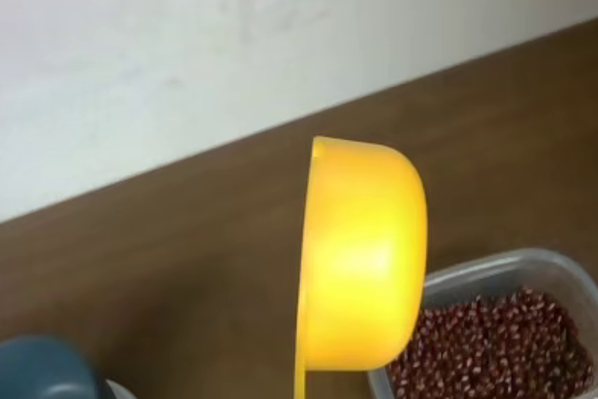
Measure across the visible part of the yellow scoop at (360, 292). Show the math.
Actual size ~ 2.4 cm
Endpoints: (300, 288), (420, 297)
Size in the image = sqrt((420 - 300)**2 + (297 - 288)**2) = 120 px
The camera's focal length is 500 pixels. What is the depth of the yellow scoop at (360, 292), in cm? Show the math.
Distance = focal length * actual size / size in the image = 500 * 2.4 / 120 = 10.0 cm
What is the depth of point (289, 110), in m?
0.577
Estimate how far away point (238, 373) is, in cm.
44.3
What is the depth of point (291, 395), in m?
0.421
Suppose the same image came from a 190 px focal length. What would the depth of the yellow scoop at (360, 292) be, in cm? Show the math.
Distance = focal length * actual size / size in the image = 190 * 2.4 / 120 = 3.8 cm
